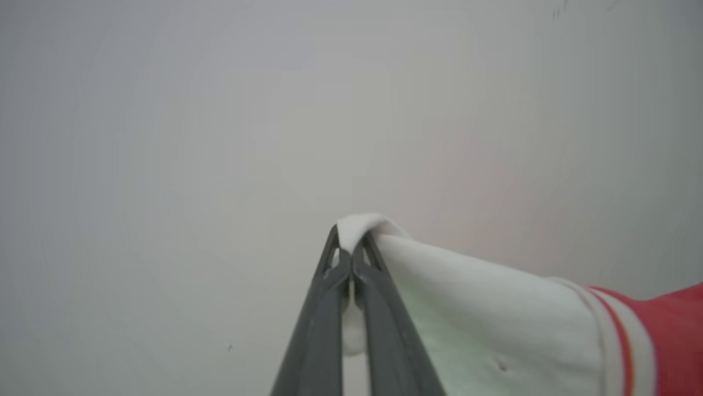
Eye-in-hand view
- depth reading for pixel (139,74): 36 cm
- pixel (201,301) z-depth: 33 cm
- camera depth of pixel (189,36): 36 cm
- distance pixel (189,36) to pixel (201,301): 35 cm
- pixel (90,120) observed depth: 36 cm
- depth of pixel (435,114): 34 cm
- distance camera to pixel (568,45): 34 cm
- pixel (90,120) ↔ pixel (568,45) distance: 66 cm
